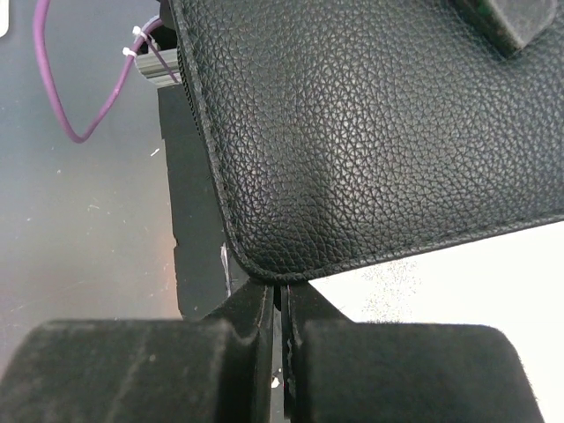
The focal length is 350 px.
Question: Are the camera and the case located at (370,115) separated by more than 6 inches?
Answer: No.

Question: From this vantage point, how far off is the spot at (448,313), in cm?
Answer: 32.9 centimetres.

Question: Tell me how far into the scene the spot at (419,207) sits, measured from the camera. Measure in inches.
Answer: 4.1 inches.

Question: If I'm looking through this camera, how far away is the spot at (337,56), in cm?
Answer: 10.3 centimetres.

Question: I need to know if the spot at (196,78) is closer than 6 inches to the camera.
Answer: Yes.

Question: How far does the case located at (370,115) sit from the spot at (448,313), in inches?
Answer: 11.4 inches.

